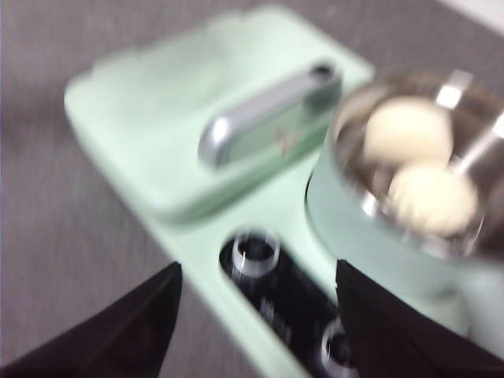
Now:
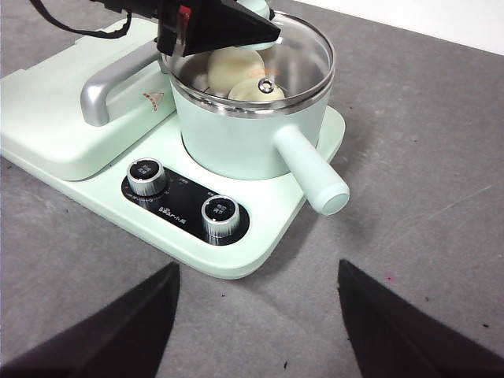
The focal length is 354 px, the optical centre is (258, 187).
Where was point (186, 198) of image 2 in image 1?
[298, 300]
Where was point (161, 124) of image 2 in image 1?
[284, 168]
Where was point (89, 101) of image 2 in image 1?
[211, 141]
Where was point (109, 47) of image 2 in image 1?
[243, 44]
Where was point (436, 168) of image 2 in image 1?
out of view
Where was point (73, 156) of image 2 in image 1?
[175, 206]
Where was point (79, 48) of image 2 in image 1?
[208, 36]
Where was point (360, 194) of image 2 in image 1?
out of view
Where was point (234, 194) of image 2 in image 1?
hidden
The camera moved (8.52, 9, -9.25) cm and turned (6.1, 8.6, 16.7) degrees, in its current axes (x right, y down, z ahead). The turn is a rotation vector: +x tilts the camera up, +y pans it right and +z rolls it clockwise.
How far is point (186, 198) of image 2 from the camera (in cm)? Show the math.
In image 1: (298, 300)
Lens distortion: small
Corrected for the turn = (298, 300) rotated by (-6.1, -8.6, -16.7) degrees = (283, 332)
Parallax in y = 332 - 198 = 134 px
Pixels from centre = 332 - 187 = 145 px
Depth = (focal length · move down - pixels from centre · move ahead) / parallax = (354 · 9 - 145 · (-9.25)) / 134 = (3186 - (-1341.25)) / 134 = 4527.25 / 134 = 33.8 cm
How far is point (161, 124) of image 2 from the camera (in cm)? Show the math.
In image 1: (284, 168)
Lens distortion: small
Corrected for the turn = (284, 168) rotated by (-6.1, -8.6, -16.7) degrees = (230, 206)
Parallax in y = 206 - 124 = 82 px
Pixels from centre = 206 - 187 = 19 px
Depth = (focal length · move down - pixels from centre · move ahead) / parallax = (354 · 9 - 19 · (-9.25)) / 82 = (3186 - (-175.75)) / 82 = 3361.75 / 82 = 41.0 cm
